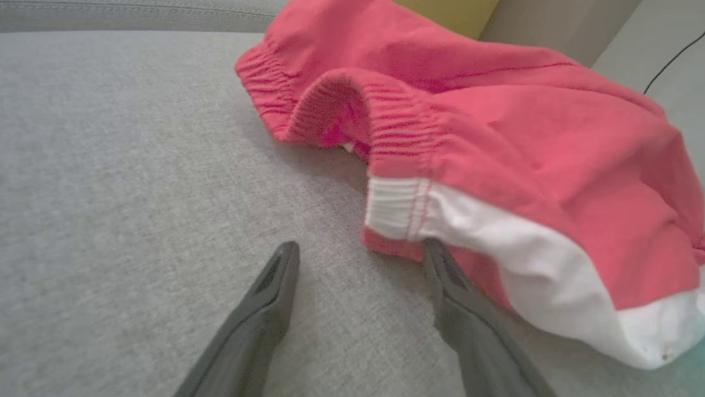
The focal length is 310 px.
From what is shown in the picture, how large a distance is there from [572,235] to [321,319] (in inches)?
3.17

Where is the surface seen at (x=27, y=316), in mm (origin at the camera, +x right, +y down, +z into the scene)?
(-83, 30, 75)

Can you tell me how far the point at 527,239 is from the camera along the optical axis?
0.088m

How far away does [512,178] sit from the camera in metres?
0.093

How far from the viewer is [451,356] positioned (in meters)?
0.102

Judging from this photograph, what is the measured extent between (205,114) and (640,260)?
0.196 m

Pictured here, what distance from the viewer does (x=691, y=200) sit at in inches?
5.75

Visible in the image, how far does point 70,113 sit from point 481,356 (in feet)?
0.572

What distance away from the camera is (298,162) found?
0.147m

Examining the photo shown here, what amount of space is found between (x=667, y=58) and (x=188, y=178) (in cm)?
82.4

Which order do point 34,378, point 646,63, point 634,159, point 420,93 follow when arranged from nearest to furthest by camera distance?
point 34,378, point 420,93, point 634,159, point 646,63

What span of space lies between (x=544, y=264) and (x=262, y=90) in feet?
0.407

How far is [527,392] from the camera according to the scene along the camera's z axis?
5.5cm

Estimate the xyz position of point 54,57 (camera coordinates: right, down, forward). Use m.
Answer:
(-0.152, -0.072, 0.160)

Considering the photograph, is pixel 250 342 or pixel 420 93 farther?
pixel 420 93

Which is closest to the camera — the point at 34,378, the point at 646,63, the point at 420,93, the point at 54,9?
the point at 34,378

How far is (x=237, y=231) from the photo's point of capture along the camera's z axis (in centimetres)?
11.1

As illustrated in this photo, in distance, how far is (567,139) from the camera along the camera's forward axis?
0.412 feet

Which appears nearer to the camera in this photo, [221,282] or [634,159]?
[221,282]

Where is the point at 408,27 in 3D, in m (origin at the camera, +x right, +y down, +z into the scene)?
(0.026, -0.077, 0.146)

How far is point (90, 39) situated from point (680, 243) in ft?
1.038

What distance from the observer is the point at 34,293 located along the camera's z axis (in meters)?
0.079
